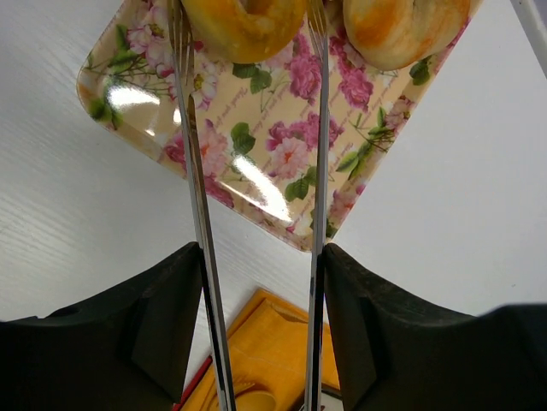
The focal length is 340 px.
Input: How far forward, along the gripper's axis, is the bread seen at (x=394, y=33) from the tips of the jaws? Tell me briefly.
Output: Still 0.150 meters.
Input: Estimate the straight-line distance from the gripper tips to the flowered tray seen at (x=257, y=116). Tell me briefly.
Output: Close to 0.126 meters.
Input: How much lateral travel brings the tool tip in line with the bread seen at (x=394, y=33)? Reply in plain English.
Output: 0.086 meters right to line up with the bread seen at (x=394, y=33).
